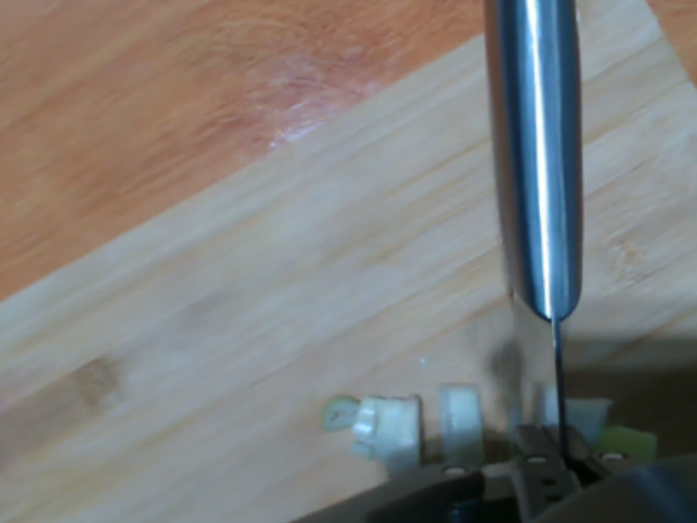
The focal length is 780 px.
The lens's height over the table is 31.3 centimetres.
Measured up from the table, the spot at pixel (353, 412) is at 1.8 centimetres.
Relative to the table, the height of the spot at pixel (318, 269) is 1.5 centimetres.
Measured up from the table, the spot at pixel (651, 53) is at 1.6 centimetres.
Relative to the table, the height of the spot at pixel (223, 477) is 1.7 centimetres.
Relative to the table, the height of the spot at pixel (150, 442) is 1.7 centimetres.
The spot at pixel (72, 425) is 1.7 centimetres above the table.
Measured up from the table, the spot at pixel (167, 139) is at 0.0 centimetres.
